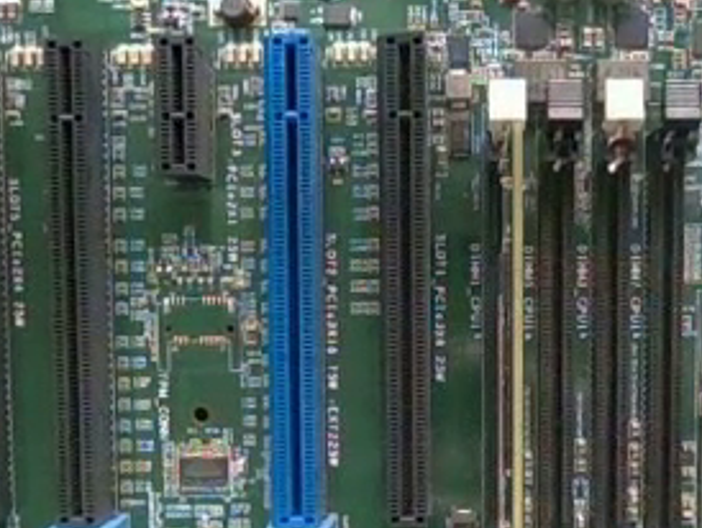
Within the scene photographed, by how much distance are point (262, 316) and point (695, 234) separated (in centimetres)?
8.4

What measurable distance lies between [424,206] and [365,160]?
0.015m

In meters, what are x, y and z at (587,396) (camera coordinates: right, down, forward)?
(0.045, 0.025, 0.187)

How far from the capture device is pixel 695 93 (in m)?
0.170

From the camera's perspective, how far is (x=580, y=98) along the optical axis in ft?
0.563

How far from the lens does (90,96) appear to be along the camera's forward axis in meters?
0.195

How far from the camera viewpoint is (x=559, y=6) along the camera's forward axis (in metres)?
0.191

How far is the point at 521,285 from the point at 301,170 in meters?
0.045

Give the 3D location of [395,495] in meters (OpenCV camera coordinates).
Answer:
(0.008, 0.043, 0.186)

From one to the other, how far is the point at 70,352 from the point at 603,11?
0.118 m

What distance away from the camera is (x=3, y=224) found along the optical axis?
200 millimetres

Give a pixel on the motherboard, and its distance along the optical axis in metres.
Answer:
(231, 313), 0.196 metres

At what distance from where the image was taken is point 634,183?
7.30 inches

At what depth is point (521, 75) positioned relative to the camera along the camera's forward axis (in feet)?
0.626

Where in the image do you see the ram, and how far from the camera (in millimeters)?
(518,362), 166 millimeters

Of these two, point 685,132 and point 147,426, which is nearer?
point 685,132

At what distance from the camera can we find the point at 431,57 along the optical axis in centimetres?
19.3
